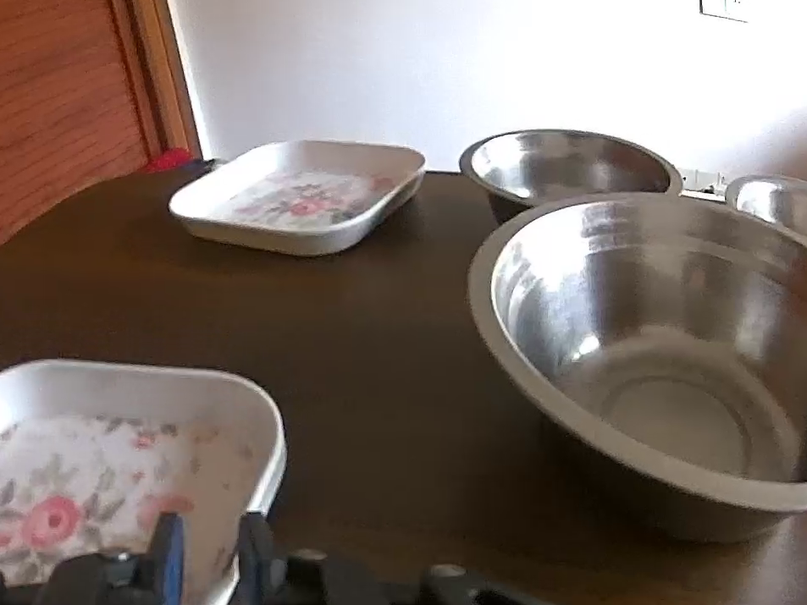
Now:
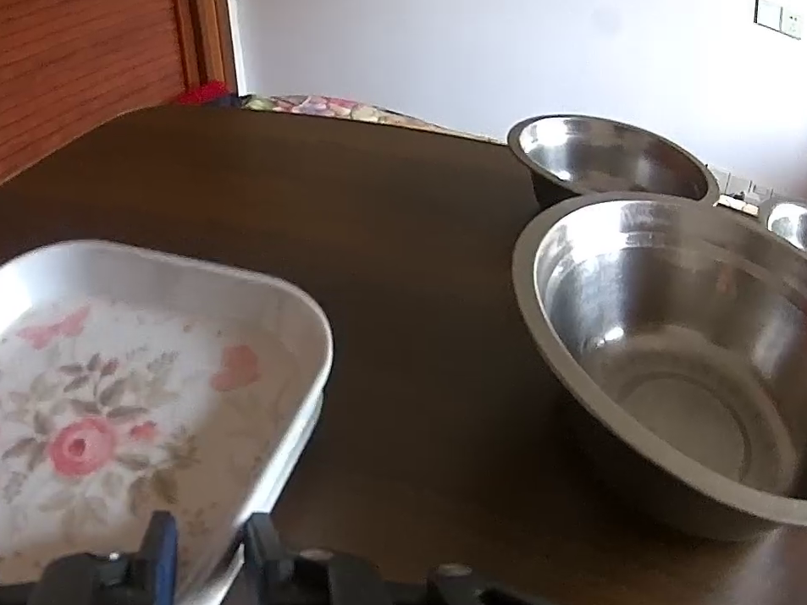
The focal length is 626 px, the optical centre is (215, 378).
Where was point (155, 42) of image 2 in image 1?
[118, 115]
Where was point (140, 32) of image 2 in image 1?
[104, 107]
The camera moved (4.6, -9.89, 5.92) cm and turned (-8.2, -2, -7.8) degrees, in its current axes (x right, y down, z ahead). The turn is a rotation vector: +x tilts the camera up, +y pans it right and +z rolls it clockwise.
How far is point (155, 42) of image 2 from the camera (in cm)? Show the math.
Match in image 1: (118, 115)
Lens distortion: too large to triangulate
Estimated depth ≈ 117.2 cm
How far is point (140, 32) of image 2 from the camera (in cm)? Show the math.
Match in image 1: (104, 107)
Lens distortion: too large to triangulate
Estimated depth ≈ 112.9 cm
